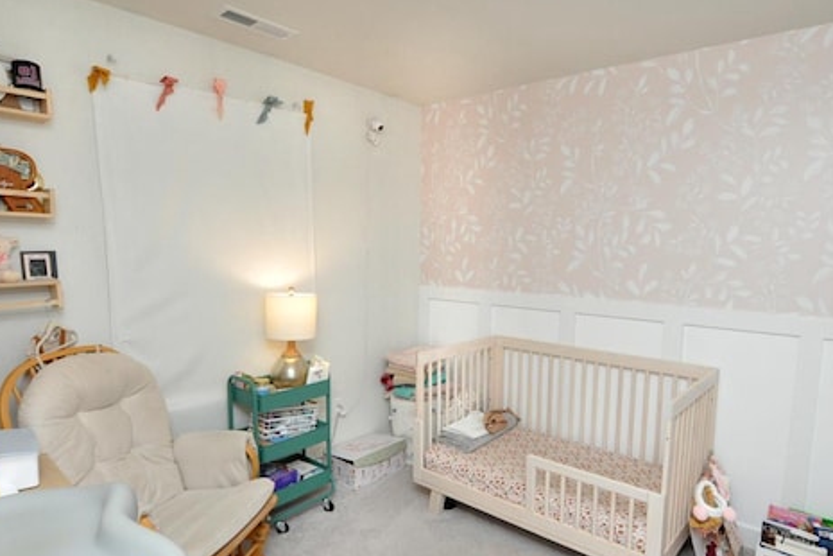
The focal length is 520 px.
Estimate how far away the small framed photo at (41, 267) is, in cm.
203.1
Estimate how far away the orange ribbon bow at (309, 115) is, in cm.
286.5
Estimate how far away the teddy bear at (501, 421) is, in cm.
303.3
